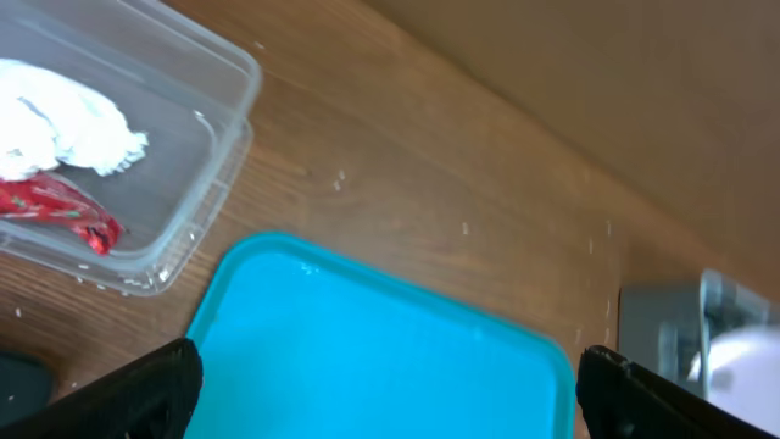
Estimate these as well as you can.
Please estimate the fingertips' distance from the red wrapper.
311 mm
